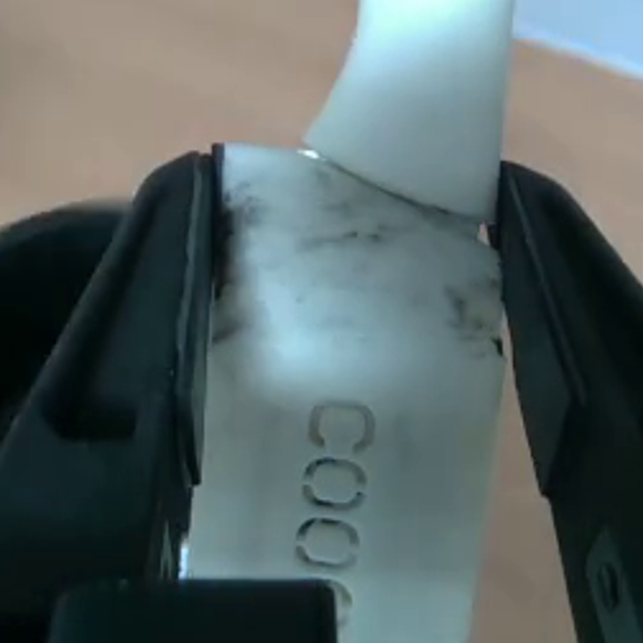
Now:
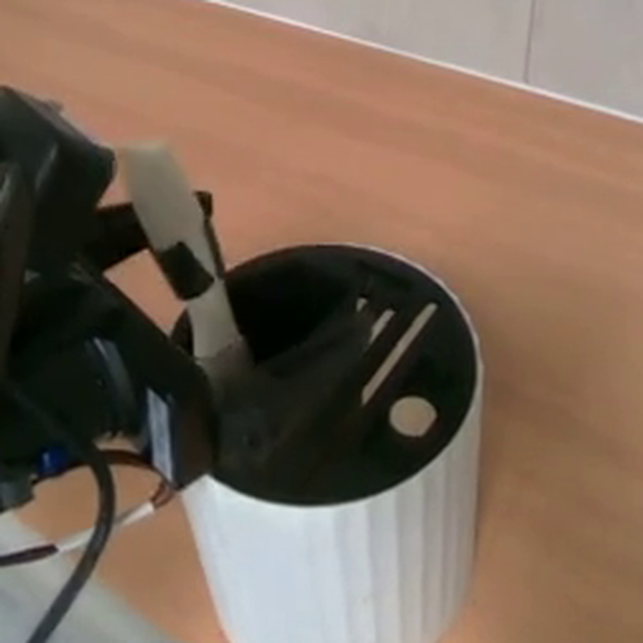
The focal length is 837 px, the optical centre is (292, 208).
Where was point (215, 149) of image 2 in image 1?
[54, 58]
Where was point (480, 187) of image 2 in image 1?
hidden
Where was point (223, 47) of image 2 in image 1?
out of view
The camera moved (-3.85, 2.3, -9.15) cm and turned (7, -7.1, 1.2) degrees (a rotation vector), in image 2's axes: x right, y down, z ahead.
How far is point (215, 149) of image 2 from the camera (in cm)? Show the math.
Same point in image 1: (54, 58)
Lens distortion: small
With the camera's turn undone = (54, 58) rotated by (-7, 7.1, -1.2) degrees = (163, 168)
Disparity in x = 163 - 215 = -52 px
Pixels from centre = 163 - 292 = -129 px
Depth = (focal length · move right - pixels from centre · move ahead) / disparity = (837 · (-3.85) - (-129) · (-9.15)) / (-52) = (-3222.45 - 1180.35) / (-52) = -4402.8 / (-52) = 84.7 cm
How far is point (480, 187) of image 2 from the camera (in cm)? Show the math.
Same point in image 1: hidden, so can't triangulate
Estimated depth ≈ 75.3 cm
